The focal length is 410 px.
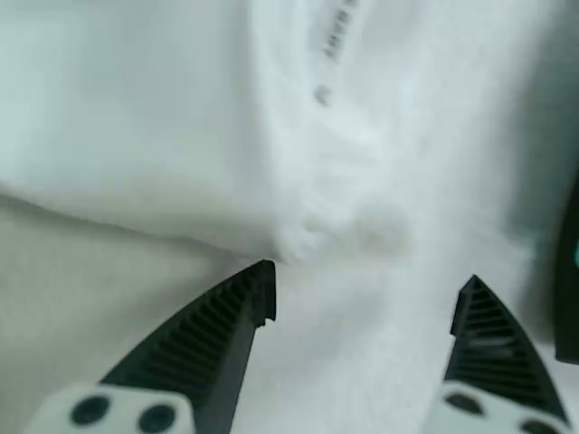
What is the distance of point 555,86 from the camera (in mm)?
155

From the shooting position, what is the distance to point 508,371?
0.283 feet

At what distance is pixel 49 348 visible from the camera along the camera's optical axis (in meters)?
0.132

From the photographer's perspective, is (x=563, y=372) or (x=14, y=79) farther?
(x=563, y=372)

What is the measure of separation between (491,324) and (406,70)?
9.3cm

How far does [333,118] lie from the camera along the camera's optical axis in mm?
144

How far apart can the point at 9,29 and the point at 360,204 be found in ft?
0.418

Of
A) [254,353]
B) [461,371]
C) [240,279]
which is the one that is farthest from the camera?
[254,353]

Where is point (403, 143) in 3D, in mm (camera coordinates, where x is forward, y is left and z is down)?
(148, -38, -27)

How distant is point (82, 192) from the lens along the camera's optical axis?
12.5cm

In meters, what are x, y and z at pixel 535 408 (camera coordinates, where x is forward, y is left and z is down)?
(0.077, -0.045, 0.036)

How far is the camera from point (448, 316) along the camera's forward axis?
148 millimetres

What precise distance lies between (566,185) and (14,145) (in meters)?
0.189

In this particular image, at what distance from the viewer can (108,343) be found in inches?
5.27

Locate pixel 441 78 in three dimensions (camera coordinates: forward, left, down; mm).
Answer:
(150, -53, -51)

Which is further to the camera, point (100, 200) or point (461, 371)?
point (100, 200)

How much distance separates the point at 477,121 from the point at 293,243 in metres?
0.082

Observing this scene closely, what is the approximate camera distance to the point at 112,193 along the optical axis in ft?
0.411

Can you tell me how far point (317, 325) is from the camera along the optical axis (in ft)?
0.466

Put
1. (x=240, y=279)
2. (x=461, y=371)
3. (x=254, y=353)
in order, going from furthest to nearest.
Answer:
(x=254, y=353) > (x=240, y=279) > (x=461, y=371)

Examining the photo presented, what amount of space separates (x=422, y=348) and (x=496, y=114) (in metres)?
0.090

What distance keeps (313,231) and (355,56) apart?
0.211ft
